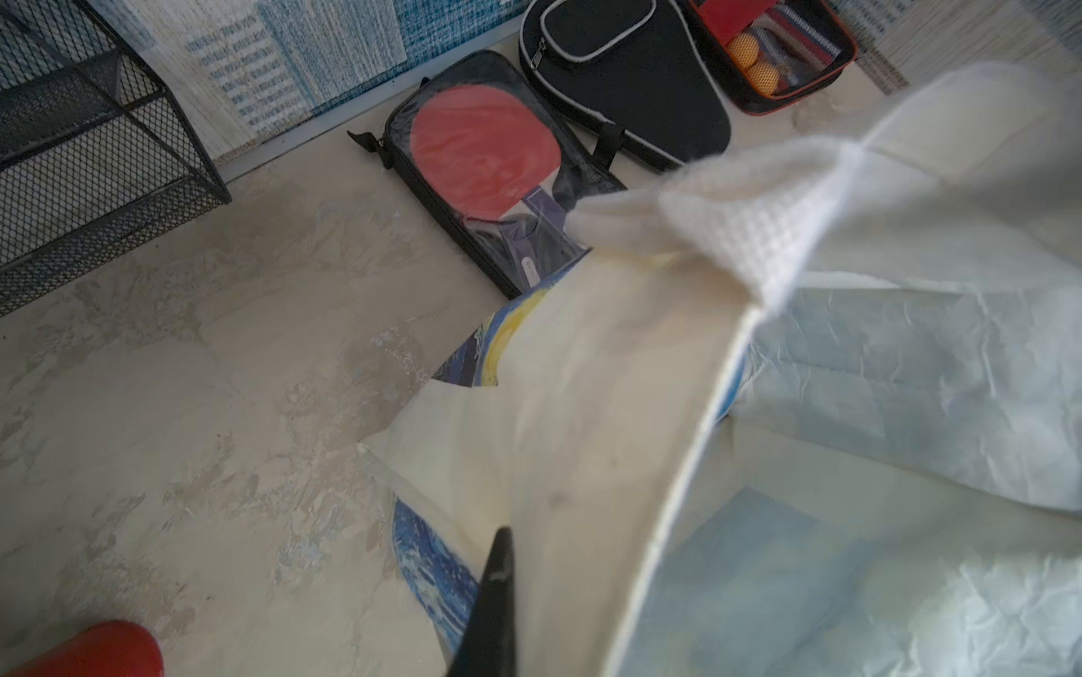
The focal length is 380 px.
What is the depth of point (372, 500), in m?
0.349
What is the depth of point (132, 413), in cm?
34.9
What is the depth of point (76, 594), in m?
0.318
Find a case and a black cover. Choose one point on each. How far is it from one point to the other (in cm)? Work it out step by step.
Case: at (486, 156), depth ≈ 40.7 cm
Black cover: at (637, 83), depth ≈ 43.2 cm
Gap across the image ≈ 19.2 cm
Depth gap = 43.2 - 40.7 = 2.5 cm
Straight-line distance = √(gap across the image² + depth gap²) = √(19.2² + 2.5²) = 19.4 cm
